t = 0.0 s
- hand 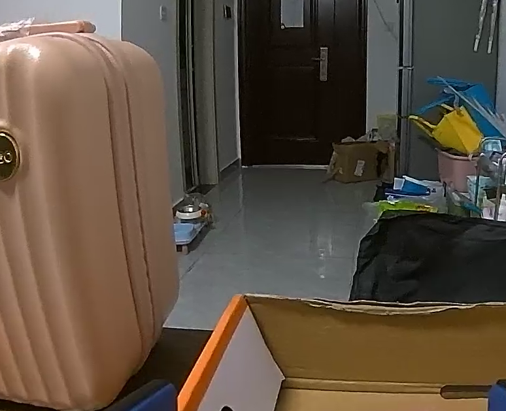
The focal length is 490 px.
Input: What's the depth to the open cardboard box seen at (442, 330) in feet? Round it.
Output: 1
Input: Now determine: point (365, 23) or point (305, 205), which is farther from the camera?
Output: point (365, 23)
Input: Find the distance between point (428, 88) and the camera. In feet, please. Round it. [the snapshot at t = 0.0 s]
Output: 8
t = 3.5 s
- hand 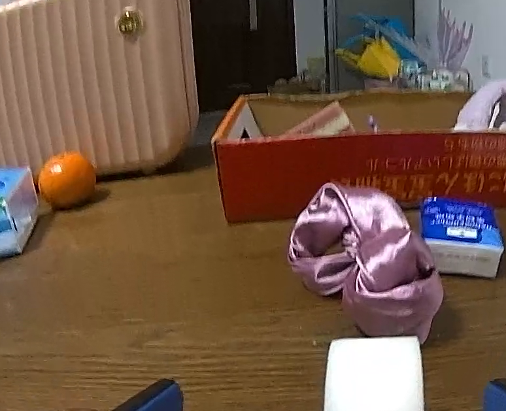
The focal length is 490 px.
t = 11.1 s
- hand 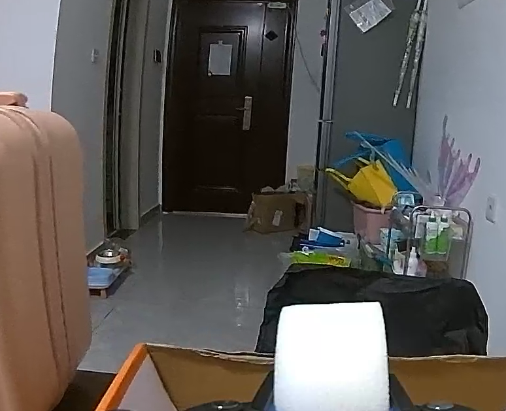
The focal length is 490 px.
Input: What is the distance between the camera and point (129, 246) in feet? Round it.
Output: 12
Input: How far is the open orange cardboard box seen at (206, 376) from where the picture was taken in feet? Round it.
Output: 1
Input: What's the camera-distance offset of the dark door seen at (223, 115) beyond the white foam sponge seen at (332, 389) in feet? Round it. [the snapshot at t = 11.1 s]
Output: 15
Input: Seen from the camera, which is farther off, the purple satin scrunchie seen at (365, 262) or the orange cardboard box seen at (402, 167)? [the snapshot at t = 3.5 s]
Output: orange cardboard box
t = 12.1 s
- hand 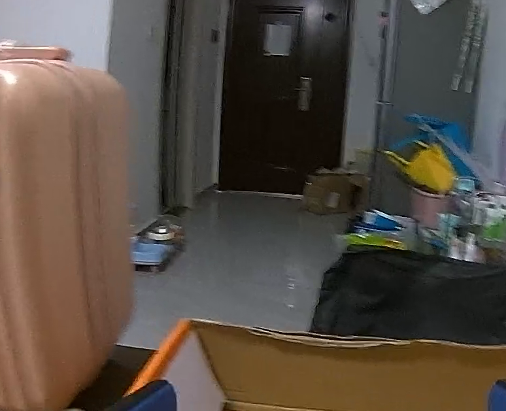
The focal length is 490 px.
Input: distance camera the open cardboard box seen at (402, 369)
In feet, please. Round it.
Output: 1
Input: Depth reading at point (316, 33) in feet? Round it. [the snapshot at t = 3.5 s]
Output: 15
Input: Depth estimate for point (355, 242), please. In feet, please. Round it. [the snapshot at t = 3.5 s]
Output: 1
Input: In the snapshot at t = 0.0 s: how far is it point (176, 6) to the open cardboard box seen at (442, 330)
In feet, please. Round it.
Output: 11
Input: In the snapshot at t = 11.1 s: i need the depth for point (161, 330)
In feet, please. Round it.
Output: 7
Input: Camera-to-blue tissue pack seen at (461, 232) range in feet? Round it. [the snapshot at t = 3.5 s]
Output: 1
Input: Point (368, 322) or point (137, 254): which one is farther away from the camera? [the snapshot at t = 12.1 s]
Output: point (137, 254)
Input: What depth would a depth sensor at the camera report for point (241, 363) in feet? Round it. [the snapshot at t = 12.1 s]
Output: 1
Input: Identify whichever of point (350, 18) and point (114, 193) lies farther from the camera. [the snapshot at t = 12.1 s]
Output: point (350, 18)
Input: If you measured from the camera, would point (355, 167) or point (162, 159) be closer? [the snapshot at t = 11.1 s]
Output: point (355, 167)
